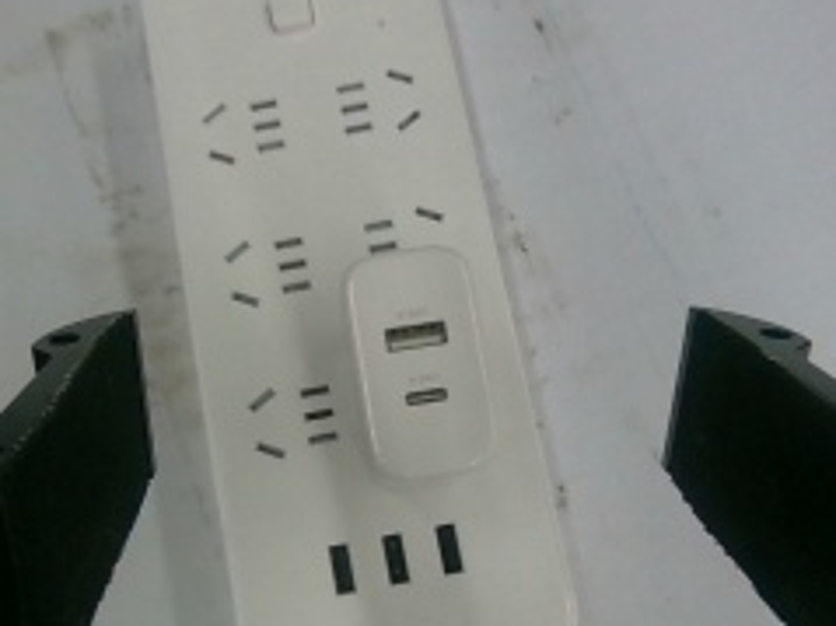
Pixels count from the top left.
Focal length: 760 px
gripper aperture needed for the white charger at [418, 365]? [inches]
1.0 in or so.
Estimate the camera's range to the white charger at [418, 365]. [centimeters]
Roughly 15.4 cm from the viewpoint.
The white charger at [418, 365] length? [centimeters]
My estimate is 4.7 cm.
